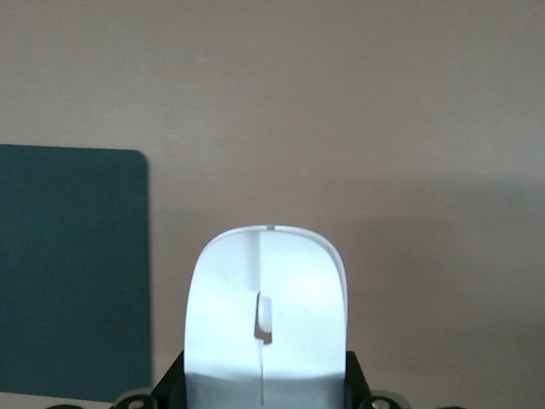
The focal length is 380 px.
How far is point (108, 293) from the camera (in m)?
0.298
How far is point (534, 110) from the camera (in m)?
0.254
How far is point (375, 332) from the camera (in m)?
0.290
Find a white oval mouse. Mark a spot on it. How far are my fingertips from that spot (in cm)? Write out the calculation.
Where the fingertips would meet: pixel (267, 381), depth: about 16.4 cm
White oval mouse: pixel (265, 336), depth: about 12.9 cm
Forward = object depth - fingertip depth = 12.9 - 16.4 = -3.5 cm
Right of the fingertips: about 0.1 cm
Down from the fingertips: about -2.9 cm
Straight-line distance = sqrt(forward^2 + right^2 + down^2) = sqrt((-3.5)^2 + 0.1^2 + (-2.9)^2) = 4.5 cm
